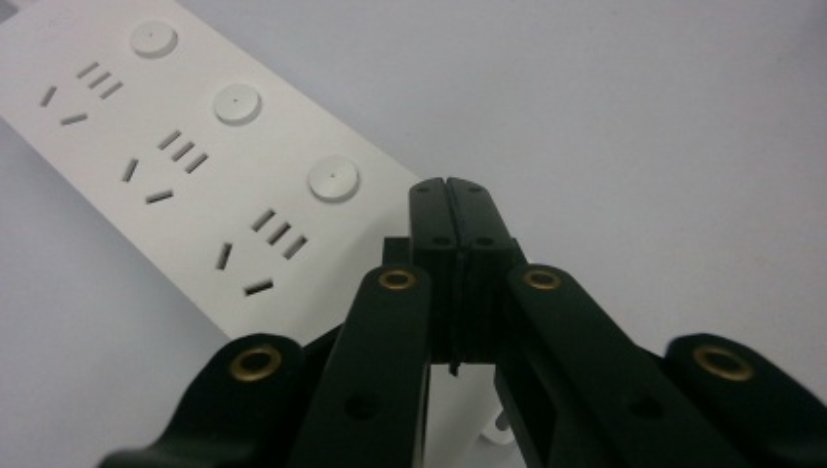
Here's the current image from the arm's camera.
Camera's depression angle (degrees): 68°
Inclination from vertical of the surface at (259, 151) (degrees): 90°
